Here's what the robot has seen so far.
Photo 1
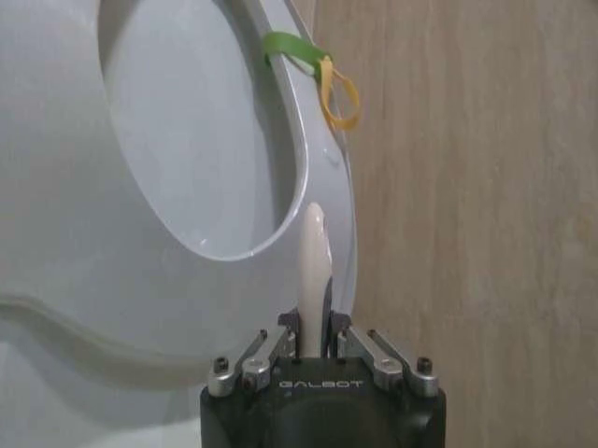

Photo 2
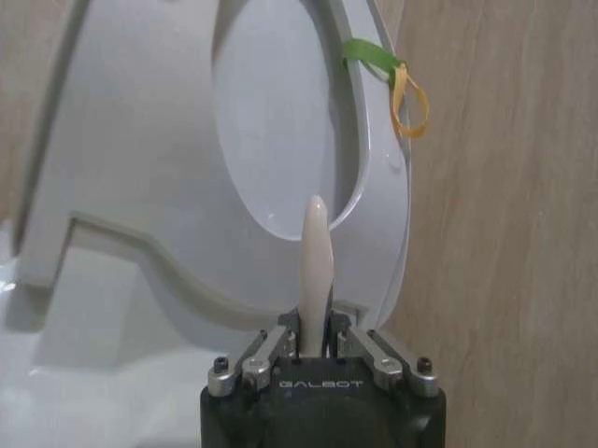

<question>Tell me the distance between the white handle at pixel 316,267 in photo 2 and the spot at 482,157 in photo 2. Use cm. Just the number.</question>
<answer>62.3</answer>
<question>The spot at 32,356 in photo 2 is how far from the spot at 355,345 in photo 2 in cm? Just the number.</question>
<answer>22.6</answer>
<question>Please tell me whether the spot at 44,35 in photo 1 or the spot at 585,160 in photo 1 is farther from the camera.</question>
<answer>spot at 585,160 in photo 1</answer>
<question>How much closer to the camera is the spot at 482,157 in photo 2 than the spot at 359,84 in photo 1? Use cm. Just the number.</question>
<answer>16.2</answer>
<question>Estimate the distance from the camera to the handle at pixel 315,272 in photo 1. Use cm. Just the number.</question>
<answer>18.8</answer>
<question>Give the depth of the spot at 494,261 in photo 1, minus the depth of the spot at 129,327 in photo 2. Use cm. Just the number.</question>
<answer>26.8</answer>
